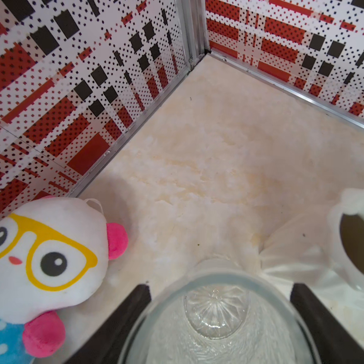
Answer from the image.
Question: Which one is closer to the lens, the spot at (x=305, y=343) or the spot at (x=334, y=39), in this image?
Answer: The spot at (x=305, y=343)

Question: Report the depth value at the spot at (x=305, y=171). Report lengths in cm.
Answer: 27.8 cm

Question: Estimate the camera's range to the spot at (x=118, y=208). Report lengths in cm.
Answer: 30.8 cm

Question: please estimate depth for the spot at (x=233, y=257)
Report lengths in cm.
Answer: 25.6 cm

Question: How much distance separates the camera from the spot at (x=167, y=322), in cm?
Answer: 8.2 cm

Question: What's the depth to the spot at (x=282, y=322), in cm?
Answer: 6.5 cm

